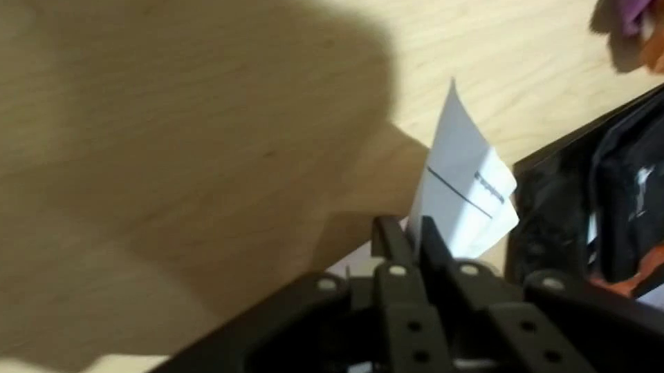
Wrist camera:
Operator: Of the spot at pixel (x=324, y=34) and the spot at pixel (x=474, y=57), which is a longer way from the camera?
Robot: The spot at pixel (x=474, y=57).
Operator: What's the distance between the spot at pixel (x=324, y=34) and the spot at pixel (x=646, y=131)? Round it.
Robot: 0.28 m.
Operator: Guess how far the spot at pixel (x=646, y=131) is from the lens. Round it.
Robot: 0.38 m.
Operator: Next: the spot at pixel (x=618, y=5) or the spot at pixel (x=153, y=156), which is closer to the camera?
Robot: The spot at pixel (x=153, y=156).
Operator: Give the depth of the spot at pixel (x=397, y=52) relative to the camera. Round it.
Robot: 0.27 m.
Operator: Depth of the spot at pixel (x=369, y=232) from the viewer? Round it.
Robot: 0.34 m.
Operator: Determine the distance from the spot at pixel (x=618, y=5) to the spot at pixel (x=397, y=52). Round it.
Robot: 0.16 m.
